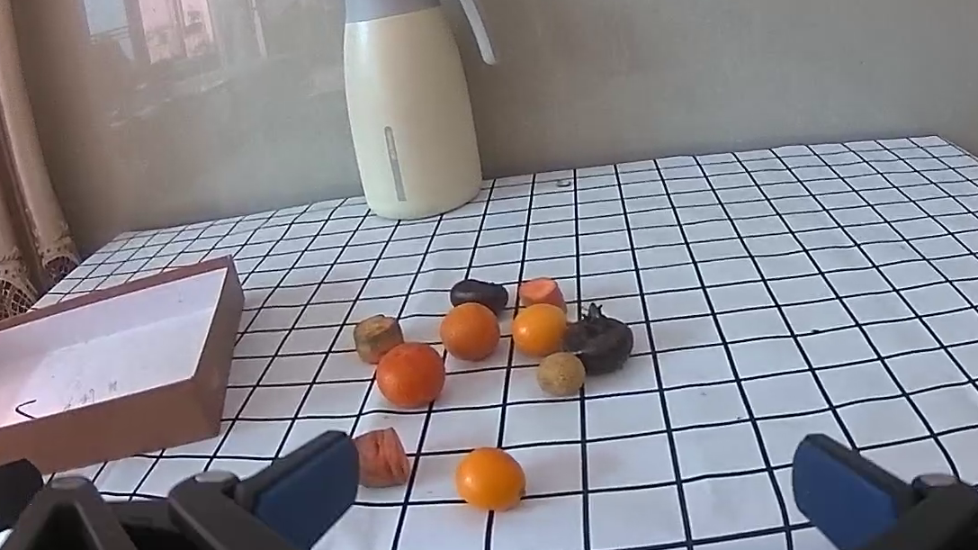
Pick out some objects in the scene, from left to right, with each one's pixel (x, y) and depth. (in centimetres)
orange carrot piece: [383, 461]; 32.7 cm
orange fruit: [408, 374]; 38.5 cm
orange fruit: [470, 331]; 42.9 cm
orange fruit: [486, 478]; 30.9 cm
dark purple eggplant: [494, 297]; 47.8 cm
orange carrot piece: [536, 291]; 47.1 cm
orange fruit: [538, 329]; 42.7 cm
brown potato: [561, 374]; 38.7 cm
dark purple eggplant: [603, 343]; 40.6 cm

